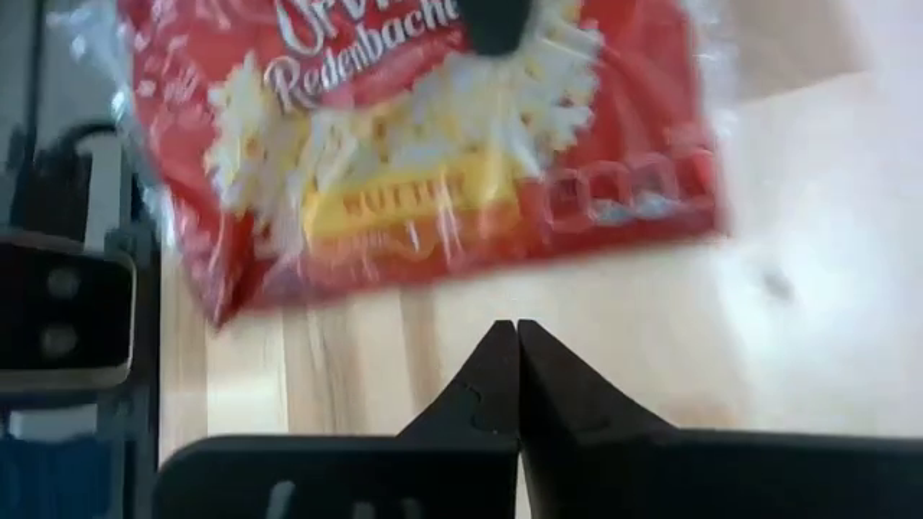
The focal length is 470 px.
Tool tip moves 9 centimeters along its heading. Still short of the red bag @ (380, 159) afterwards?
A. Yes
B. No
B. No
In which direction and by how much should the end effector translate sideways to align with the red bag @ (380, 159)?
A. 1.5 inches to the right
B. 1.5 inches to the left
B. 1.5 inches to the left
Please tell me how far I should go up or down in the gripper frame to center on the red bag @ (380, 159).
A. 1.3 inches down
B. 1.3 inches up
B. 1.3 inches up
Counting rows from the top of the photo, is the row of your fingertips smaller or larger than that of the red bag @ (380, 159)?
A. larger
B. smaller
A. larger
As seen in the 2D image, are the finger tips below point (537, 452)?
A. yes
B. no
B. no
